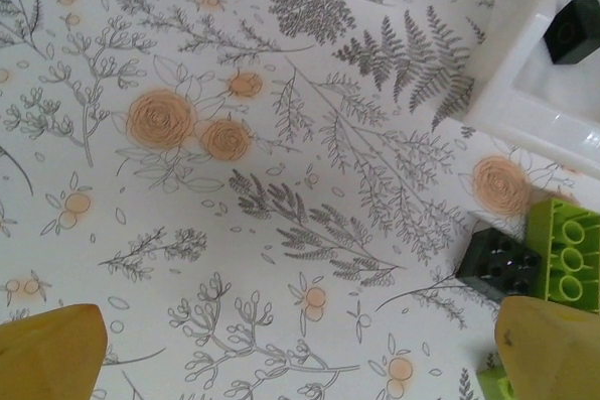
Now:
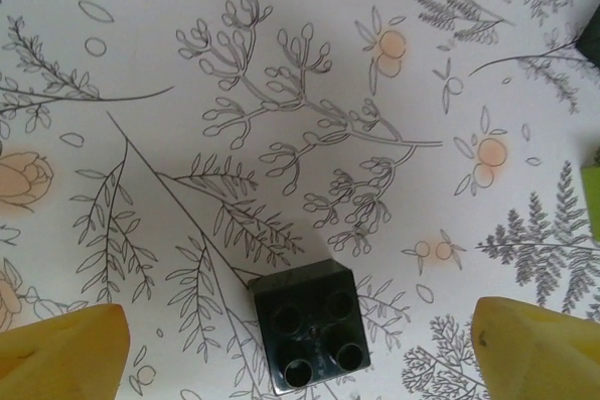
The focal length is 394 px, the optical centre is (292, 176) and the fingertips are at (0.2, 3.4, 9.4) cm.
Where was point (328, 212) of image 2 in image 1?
out of view
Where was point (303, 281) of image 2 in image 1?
out of view
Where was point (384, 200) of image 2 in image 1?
out of view
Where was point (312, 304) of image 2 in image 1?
out of view
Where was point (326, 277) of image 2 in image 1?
out of view
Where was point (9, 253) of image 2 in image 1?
out of view
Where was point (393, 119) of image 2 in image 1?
[320, 353]
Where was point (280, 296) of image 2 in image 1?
out of view
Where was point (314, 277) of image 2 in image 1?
out of view
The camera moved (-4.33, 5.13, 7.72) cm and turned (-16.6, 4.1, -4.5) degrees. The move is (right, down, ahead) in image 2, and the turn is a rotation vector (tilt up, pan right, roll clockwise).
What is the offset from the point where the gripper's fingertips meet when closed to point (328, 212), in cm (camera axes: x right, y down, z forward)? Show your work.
Match in image 1: out of view, so can't triangulate
Depth ≈ 14.0 cm
Right of the camera = (x − centre x) × depth / focal length = (328 − 292) × 14.0 / 394 = 1.3 cm
Down from the camera = (y − centre y) × depth / focal length = (212 − 176) × 14.0 / 394 = 1.3 cm
Offset = (right, down, depth) − fingertips = (1.3, 1.3, 14.0) − (0.2, 3.4, 9.4) = (1.1, -2.1, 4.6) cm
Between the fingers? no
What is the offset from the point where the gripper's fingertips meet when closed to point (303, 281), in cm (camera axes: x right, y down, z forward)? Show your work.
Match in image 1: out of view, so can't triangulate
Depth ≈ 11.7 cm
Right of the camera = (x − centre x) × depth / focal length = (303 − 292) × 11.7 / 394 = 0.3 cm
Down from the camera = (y − centre y) × depth / focal length = (281 − 176) × 11.7 / 394 = 3.1 cm
Offset = (right, down, depth) − fingertips = (0.3, 3.1, 11.7) − (0.2, 3.4, 9.4) = (0.1, -0.3, 2.3) cm
Between the fingers? no
